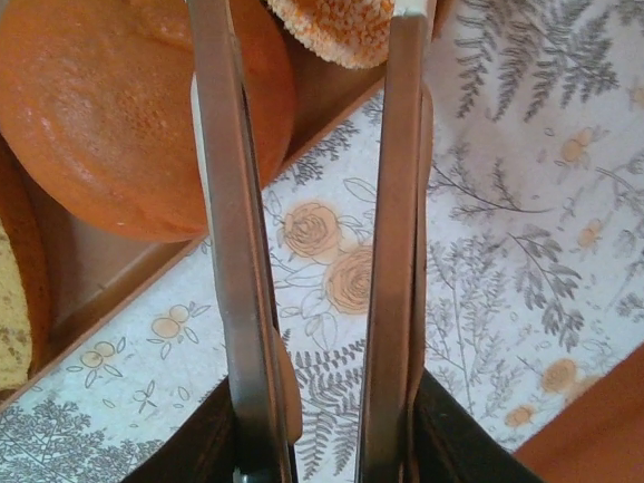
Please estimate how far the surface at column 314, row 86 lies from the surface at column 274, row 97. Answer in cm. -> 4.3cm
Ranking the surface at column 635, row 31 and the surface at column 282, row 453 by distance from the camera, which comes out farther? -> the surface at column 635, row 31
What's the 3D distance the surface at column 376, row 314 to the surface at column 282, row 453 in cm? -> 2.8cm
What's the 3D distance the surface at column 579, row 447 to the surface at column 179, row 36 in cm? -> 38.8cm
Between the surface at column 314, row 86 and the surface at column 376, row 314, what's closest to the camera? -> the surface at column 376, row 314
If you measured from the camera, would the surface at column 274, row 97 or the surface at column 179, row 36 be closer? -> the surface at column 179, row 36
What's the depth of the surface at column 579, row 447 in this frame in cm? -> 33.5cm
